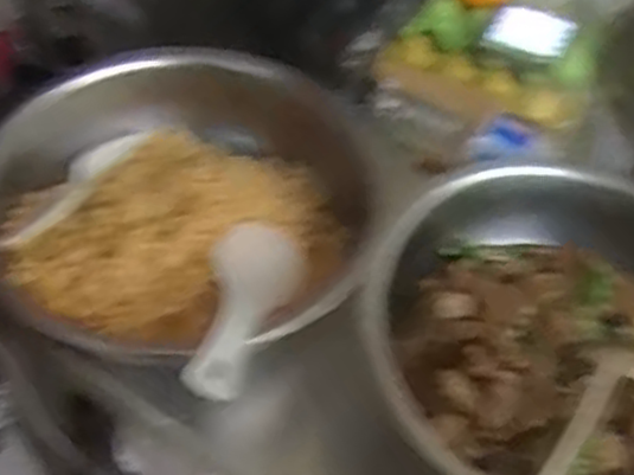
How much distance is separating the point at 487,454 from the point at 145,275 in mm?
303

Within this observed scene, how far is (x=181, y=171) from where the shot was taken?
0.771 metres

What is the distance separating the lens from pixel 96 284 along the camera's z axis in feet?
2.368

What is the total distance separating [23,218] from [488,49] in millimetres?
486

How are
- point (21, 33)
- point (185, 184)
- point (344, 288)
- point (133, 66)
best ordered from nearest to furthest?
1. point (344, 288)
2. point (185, 184)
3. point (133, 66)
4. point (21, 33)

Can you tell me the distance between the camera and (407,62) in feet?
3.441

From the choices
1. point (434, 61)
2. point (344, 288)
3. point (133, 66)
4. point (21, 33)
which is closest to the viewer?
point (344, 288)

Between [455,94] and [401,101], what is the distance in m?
0.174

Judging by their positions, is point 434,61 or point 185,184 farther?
point 434,61

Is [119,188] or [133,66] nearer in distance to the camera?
[119,188]

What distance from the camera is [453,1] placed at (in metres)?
0.972

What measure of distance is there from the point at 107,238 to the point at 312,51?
1.052 ft

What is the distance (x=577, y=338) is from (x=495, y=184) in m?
0.146

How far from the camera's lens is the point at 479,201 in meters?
0.778

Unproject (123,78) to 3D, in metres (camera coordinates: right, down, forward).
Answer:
(-0.183, -0.151, 0.850)

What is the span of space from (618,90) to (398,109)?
26.6cm

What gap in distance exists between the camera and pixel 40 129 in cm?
82.9

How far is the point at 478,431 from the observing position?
2.212ft

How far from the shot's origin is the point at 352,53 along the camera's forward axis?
906 millimetres

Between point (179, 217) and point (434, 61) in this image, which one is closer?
point (179, 217)

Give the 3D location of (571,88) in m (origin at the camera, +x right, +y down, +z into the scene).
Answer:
(0.267, -0.156, 0.923)

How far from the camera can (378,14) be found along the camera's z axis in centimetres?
90.3

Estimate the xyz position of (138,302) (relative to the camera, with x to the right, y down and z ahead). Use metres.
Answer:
(-0.142, 0.051, 0.716)
